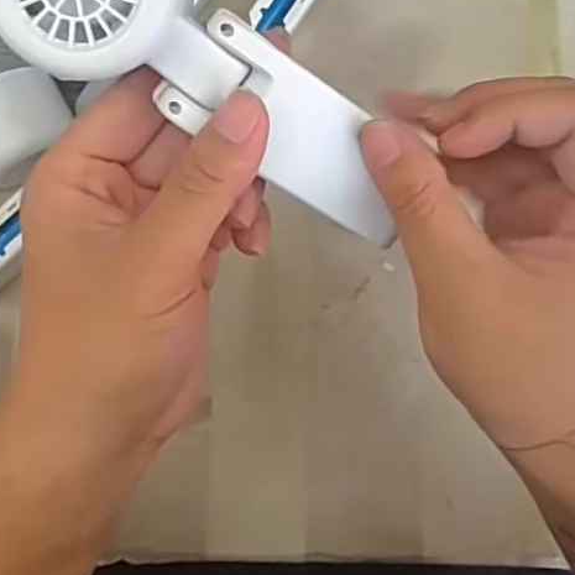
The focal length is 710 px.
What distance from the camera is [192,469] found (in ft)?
1.361

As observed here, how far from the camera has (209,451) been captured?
1.362 feet

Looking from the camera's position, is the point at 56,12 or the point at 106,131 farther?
the point at 106,131

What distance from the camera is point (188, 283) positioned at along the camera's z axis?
0.721 feet

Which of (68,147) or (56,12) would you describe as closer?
(56,12)

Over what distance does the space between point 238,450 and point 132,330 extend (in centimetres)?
21.3

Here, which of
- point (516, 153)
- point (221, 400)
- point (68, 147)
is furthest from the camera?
point (221, 400)

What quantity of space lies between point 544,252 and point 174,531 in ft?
0.905

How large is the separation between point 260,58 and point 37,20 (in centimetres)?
6.8

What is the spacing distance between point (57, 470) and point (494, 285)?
0.507 feet

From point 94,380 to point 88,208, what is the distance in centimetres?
5.5

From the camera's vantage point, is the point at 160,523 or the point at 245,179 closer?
the point at 245,179

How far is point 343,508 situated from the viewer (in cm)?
42.5

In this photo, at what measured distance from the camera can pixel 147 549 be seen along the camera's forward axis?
0.418 m

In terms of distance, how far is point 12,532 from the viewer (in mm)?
253

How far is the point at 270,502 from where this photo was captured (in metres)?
0.421

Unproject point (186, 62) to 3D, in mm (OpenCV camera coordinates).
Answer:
(-32, -72, 220)

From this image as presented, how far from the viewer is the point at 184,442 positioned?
415 millimetres

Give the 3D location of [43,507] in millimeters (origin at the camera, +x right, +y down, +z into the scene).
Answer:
(-81, 71, 251)

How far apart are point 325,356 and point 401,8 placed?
21.7 cm

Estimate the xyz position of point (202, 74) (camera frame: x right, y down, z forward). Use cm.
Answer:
(-2.8, -6.9, 22.3)

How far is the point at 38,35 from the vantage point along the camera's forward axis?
203 millimetres

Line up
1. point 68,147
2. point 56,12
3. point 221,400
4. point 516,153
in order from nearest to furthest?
point 56,12 → point 68,147 → point 516,153 → point 221,400
